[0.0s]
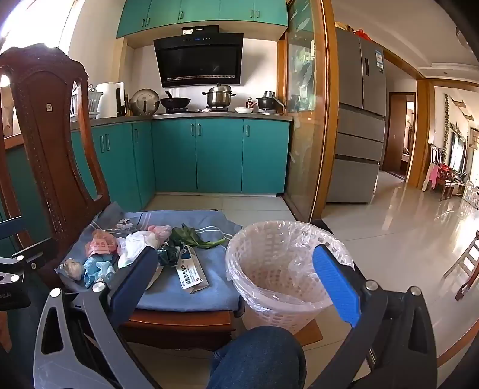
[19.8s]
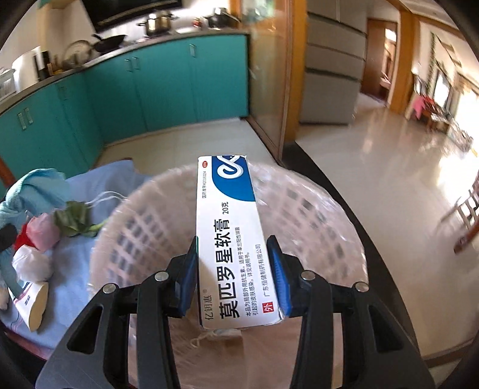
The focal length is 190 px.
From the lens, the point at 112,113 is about 1124 millimetres away.
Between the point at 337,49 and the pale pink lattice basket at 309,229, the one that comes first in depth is the pale pink lattice basket at 309,229.
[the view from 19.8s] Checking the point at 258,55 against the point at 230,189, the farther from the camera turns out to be the point at 258,55.
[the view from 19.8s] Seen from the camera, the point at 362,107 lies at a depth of 2158 millimetres.
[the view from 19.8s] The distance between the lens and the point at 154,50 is 908 millimetres.
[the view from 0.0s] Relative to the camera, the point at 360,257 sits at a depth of 1012 millimetres.
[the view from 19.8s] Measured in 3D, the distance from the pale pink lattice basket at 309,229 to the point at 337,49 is 1585 millimetres.
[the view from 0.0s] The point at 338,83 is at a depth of 1025 millimetres.
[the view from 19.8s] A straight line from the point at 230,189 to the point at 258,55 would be 1282 millimetres long.
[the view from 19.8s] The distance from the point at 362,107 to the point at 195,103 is 2466 millimetres.
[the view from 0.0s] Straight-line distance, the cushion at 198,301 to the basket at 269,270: 258 millimetres.
